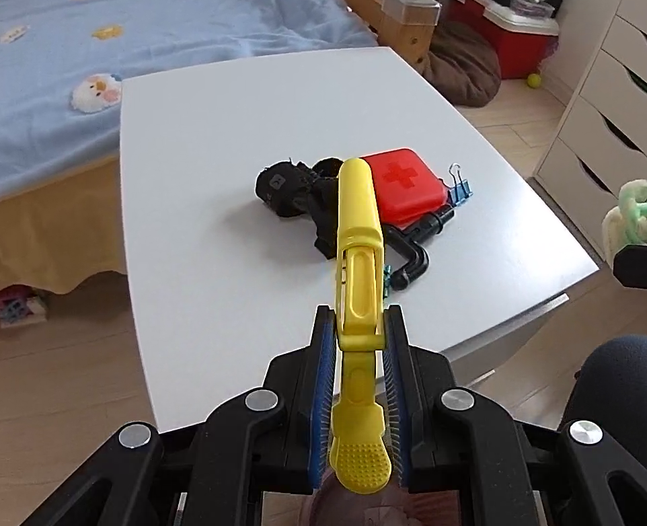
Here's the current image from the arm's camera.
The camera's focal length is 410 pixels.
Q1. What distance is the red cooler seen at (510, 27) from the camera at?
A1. 49 in.

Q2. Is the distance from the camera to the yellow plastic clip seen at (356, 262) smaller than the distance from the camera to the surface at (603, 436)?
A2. No.

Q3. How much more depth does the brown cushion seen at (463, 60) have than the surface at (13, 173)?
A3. 35 in.

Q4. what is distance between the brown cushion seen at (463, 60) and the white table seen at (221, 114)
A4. 50 in.

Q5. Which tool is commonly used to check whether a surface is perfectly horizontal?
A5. A spirit level

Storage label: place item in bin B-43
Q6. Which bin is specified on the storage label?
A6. Bin B-43

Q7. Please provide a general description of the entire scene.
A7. A black two-jawed gripper is positioned over a white table in what appears to be a bedroom, with several small items grouped on the tabletop. A bed with a light blue cover stands to the left, and a white chest of drawers stands to the right. The floor is a pale, wood-like surface.

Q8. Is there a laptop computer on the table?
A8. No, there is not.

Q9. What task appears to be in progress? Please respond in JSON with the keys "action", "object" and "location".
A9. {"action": "holding, either picking up or putting down", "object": "yellow plastic tool", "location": "above a white table"}

